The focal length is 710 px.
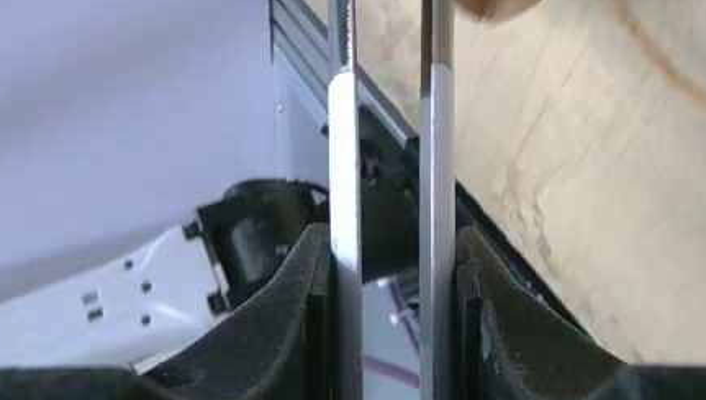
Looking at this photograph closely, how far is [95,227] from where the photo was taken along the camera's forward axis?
0.77m

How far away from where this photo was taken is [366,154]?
523 millimetres

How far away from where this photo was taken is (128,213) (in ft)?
2.55

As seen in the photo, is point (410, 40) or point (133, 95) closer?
point (410, 40)

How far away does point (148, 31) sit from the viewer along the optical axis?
2.116 ft

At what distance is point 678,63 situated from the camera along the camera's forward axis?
25.2cm

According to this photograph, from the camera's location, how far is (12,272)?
2.515ft

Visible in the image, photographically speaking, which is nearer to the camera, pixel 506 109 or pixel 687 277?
pixel 687 277

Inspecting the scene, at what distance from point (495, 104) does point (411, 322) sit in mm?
231

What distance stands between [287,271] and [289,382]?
4.1 cm

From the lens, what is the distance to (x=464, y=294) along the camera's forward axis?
10.6 cm

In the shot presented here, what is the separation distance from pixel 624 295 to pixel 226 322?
270 millimetres

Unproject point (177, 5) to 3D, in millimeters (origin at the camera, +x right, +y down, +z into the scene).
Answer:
(-157, -175, 639)

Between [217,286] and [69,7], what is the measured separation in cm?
32.6

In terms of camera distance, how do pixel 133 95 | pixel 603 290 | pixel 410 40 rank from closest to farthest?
pixel 603 290 < pixel 410 40 < pixel 133 95

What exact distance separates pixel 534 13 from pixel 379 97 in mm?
206

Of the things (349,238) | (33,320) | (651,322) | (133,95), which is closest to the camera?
(349,238)

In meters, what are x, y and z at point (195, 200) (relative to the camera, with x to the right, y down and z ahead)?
(-0.174, 0.000, 0.805)

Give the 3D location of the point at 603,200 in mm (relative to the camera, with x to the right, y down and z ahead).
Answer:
(115, 0, 317)

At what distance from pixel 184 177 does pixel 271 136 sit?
0.10 metres

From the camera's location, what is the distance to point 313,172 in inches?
27.84

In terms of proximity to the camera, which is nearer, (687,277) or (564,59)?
(687,277)

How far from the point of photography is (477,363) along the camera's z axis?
9.1 centimetres
